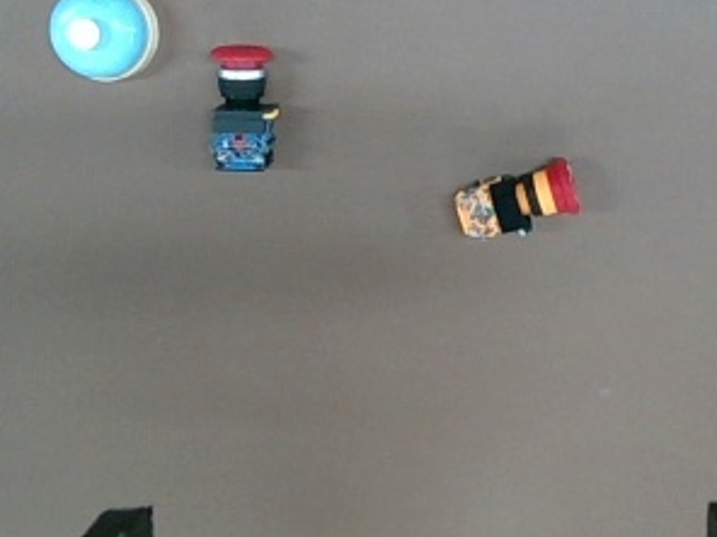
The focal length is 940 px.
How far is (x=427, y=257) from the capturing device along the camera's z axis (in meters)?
0.64

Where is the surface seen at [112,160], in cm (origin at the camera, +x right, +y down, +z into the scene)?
(-16.3, -7.3, 65.4)

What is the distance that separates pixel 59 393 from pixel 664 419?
16.95 inches

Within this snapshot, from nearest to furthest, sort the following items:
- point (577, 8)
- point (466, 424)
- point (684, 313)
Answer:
point (577, 8), point (684, 313), point (466, 424)

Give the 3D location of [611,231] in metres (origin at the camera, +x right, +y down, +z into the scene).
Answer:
(0.171, -0.025, 0.620)

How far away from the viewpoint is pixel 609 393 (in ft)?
2.15

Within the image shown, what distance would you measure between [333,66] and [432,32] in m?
0.07

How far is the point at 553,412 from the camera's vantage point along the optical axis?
2.180 feet

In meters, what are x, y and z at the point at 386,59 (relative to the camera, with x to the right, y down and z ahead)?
(0.019, -0.137, 0.608)

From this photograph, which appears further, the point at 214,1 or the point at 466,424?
the point at 466,424

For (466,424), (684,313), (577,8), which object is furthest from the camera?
(466,424)

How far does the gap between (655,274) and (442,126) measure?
6.99 inches

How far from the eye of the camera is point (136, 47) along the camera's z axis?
602 millimetres

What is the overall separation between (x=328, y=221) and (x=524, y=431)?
205mm

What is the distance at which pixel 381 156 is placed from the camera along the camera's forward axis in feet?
2.06

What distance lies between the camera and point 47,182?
0.66 m

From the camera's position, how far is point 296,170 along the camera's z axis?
63.8 cm

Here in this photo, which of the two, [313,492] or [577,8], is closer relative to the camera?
[577,8]

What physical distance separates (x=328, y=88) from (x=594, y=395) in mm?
282

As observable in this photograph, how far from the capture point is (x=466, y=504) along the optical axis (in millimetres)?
695

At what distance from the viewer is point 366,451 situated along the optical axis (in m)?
0.69

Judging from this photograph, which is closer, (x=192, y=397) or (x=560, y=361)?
(x=560, y=361)

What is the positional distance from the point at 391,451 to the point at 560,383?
131 millimetres
